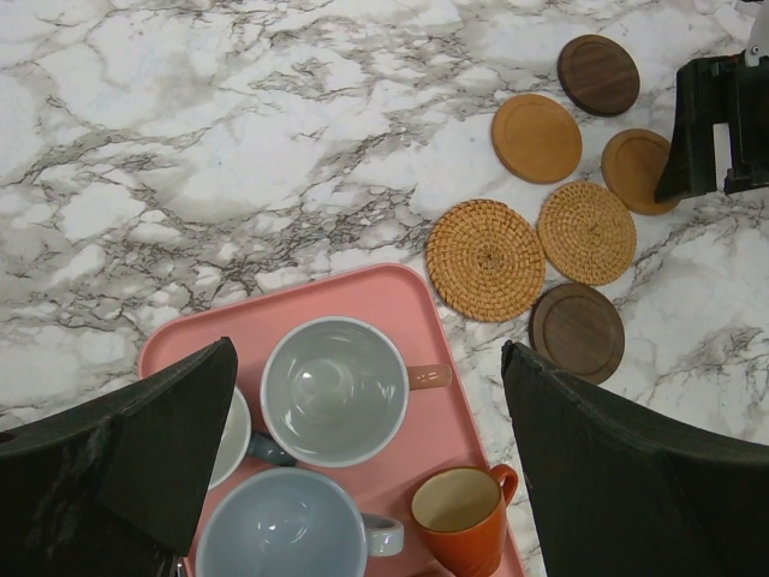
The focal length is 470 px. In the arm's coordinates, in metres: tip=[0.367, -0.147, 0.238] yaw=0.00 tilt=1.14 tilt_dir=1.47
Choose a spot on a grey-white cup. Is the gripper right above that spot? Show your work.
Grey-white cup: pixel (286, 523)
Going straight down, the gripper lands at: (323, 388)
Offset right in the picture ≈ -0.021 m
Offset up in the picture ≈ -0.084 m
Picture right, in the arm's axes = (cos(yaw), sin(yaw)) = (cos(0.00), sin(0.00)) = (1.000, 0.000)
Picture up, in the arm's axes = (-sin(yaw), cos(yaw)) = (0.000, 1.000)
Move = offset right · picture right + offset up · picture up = -0.021 · (1.000, 0.000) + (-0.084) · (0.000, 1.000) = (-0.021, -0.084) m
New position = tip + move = (0.367, -0.147) + (-0.021, -0.084) = (0.346, -0.231) m
Length of the move = √((-0.021)² + (-0.084)²) = 0.087 m
Lined up (within 0.02 m)? 0.087 ≥ 0.02, so no
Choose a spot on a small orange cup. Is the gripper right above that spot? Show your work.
Small orange cup: pixel (460, 504)
Going straight down, the gripper lands at: (323, 388)
Offset right in the picture ≈ 0.098 m
Offset up in the picture ≈ -0.079 m
Picture right, in the arm's axes = (cos(yaw), sin(yaw)) = (cos(0.00), sin(0.00)) = (1.000, 0.000)
Picture up, in the arm's axes = (-sin(yaw), cos(yaw)) = (0.000, 1.000)
Move = offset right · picture right + offset up · picture up = 0.098 · (1.000, 0.000) + (-0.079) · (0.000, 1.000) = (0.098, -0.079) m
New position = tip + move = (0.367, -0.147) + (0.098, -0.079) = (0.465, -0.226) m
Length of the move = √(0.098² + (-0.079)²) = 0.126 m
Lined up (within 0.02 m)? 0.126 ≥ 0.02, so no
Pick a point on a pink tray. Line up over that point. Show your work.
Pink tray: pixel (386, 295)
Going straight down, the gripper lands at: (323, 388)
Offset right in the picture ≈ 0.050 m
Offset up in the picture ≈ 0.075 m
Picture right, in the arm's axes = (cos(yaw), sin(yaw)) = (cos(0.00), sin(0.00)) = (1.000, 0.000)
Picture up, in the arm's axes = (-sin(yaw), cos(yaw)) = (0.000, 1.000)
Move = offset right · picture right + offset up · picture up = 0.050 · (1.000, 0.000) + 0.075 · (0.000, 1.000) = (0.050, 0.075) m
New position = tip + move = (0.367, -0.147) + (0.050, 0.075) = (0.417, -0.072) m
Length of the move = √(0.050² + 0.075²) = 0.090 m
Lined up already (within 0.02 m)? 0.090 ≥ 0.02, so no
